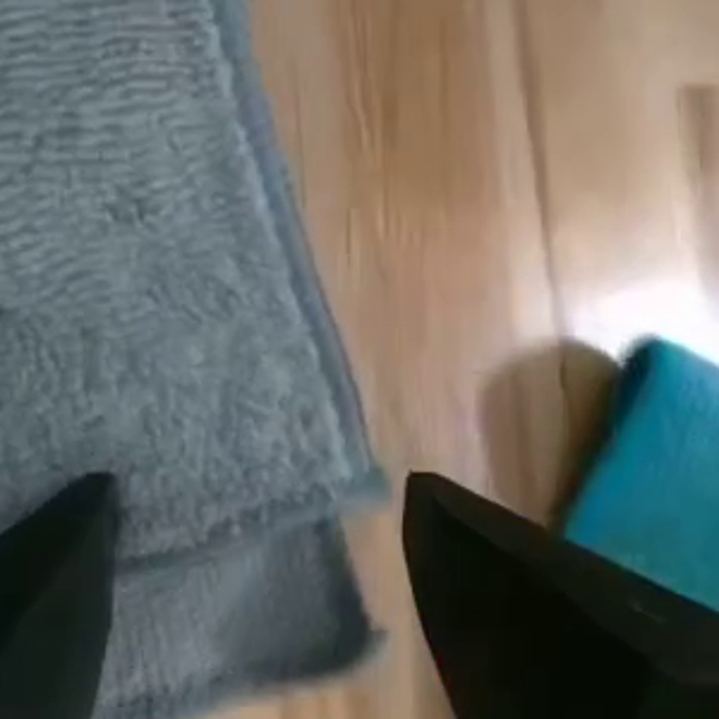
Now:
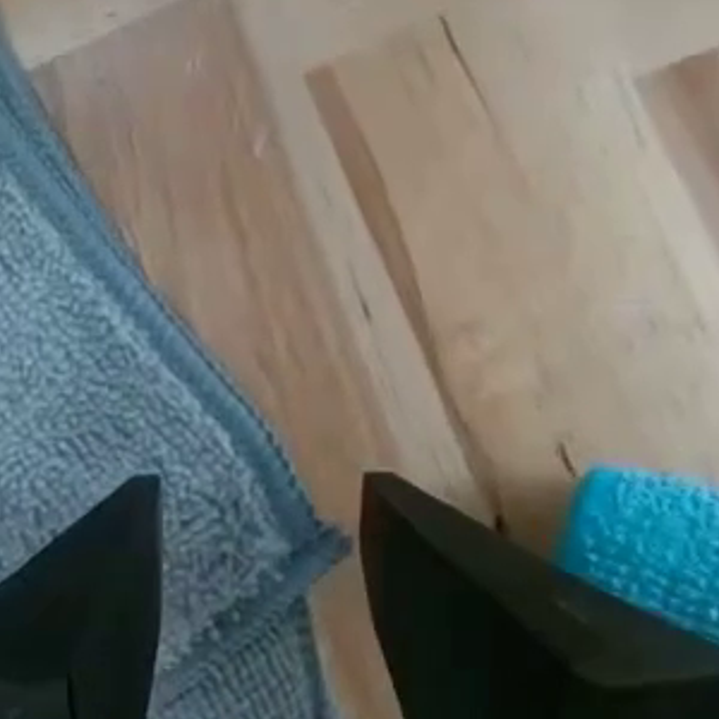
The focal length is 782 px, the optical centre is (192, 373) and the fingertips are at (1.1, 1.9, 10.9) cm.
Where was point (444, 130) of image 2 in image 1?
[587, 57]
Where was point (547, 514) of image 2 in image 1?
[606, 375]
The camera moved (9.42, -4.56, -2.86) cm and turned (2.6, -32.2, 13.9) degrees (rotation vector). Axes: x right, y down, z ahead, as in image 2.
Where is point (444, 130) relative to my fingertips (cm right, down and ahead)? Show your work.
Same point in image 1: (587, 57)
Lens distortion: small
Without the rotation = (587, 57) rotated by (-2.6, 32.2, -13.9) degrees = (1265, -297)
Disparity in x = 1265 − 444 = 821 px
Pixels from centre = 1265 − 192 = 1073 px
Depth = (focal length × move right − pixels from centre × move ahead) ÷ disparity = (782 × 9.42 − 1073 × (-2.86)) ÷ 821 = (7366.44 − (-3068.78)) ÷ 821 = 10435.22 ÷ 821 = 12.7 cm
Right of the camera = (x − centre x) × depth ÷ focal length = (444 − 192) × 12.7 ÷ 782 = 4.1 cm
Down from the camera = (y − centre y) × depth ÷ focal length = (130 − 373) × 12.7 ÷ 782 = -3.9 cm
Offset = (right, down, depth) − fingertips = (4.1, -3.9, 12.7) − (1.1, 1.9, 10.9) = (3.0, -5.8, 1.8) cm
Between the fingers? no
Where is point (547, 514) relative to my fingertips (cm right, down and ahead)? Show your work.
Same point in image 1: (606, 375)
Lens distortion: small
Without the rotation = (606, 375) rotated by (-2.6, 32.2, -13.9) degrees = (1520, 170)
Disparity in x = 1520 − 547 = 973 px
Pixels from centre = 1520 − 192 = 1328 px
Depth = (focal length × move right − pixels from centre × move ahead) ÷ disparity = (782 × 9.42 − 1328 × (-2.86)) ÷ 973 = (7366.44 − (-3798.08)) ÷ 973 = 11164.52 ÷ 973 = 11.5 cm
Right of the camera = (x − centre x) × depth ÷ focal length = (547 − 192) × 11.5 ÷ 782 = 5.2 cm
Down from the camera = (y − centre y) × depth ÷ focal length = (514 − 373) × 11.5 ÷ 782 = 2.1 cm
Offset = (right, down, depth) − fingertips = (5.2, 2.1, 11.5) − (1.1, 1.9, 10.9) = (4.1, 0.2, 0.6) cm
Between the fingers? maybe
